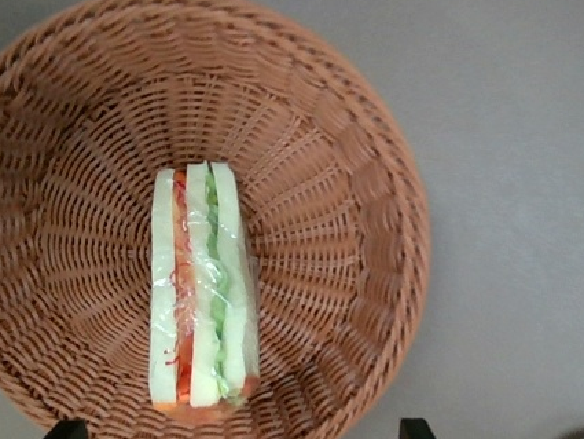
<question>Swinging the camera left or right: which one points it more at the sandwich at column 202, row 306?
a: left b: right</question>
<answer>a</answer>
<question>Swinging the camera left or right: which one points it more away from the sandwich at column 202, row 306?
a: left b: right</question>
<answer>b</answer>
